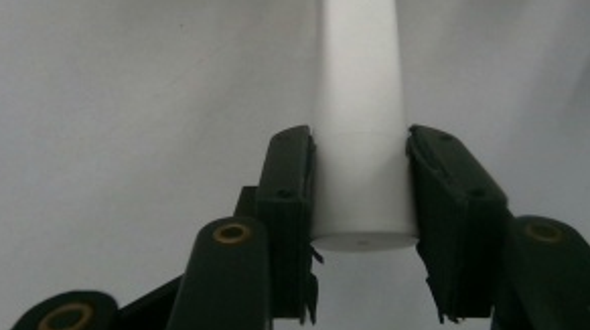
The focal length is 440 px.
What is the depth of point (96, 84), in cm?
15.3
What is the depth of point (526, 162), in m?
0.161
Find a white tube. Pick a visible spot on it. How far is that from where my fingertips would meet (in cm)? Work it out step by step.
Where the fingertips would meet: at (352, 167), depth ≈ 11.4 cm
White tube: at (363, 203), depth ≈ 8.3 cm
Forward = object depth − fingertip depth = 8.3 − 11.4 = -3.1 cm
Right of the fingertips ≈ 0.0 cm
Down from the fingertips ≈ 0.5 cm
Total distance = √(forward² + right² + down²) = √((-3.1)² + 0.0² + 0.5²) = 3.1 cm
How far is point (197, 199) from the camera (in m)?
0.147
